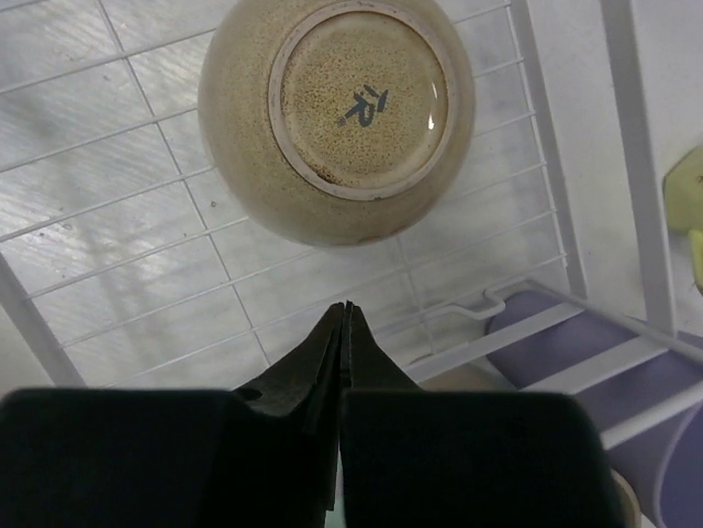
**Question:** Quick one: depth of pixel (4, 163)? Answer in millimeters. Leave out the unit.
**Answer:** 210

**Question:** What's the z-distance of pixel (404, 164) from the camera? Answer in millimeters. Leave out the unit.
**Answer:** 131

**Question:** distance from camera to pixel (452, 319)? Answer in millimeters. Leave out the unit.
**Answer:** 282

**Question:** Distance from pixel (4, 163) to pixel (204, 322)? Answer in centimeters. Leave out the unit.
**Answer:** 12.5

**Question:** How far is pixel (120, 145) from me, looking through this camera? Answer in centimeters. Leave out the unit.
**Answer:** 21.9

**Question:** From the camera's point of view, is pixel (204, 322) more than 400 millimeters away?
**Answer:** no

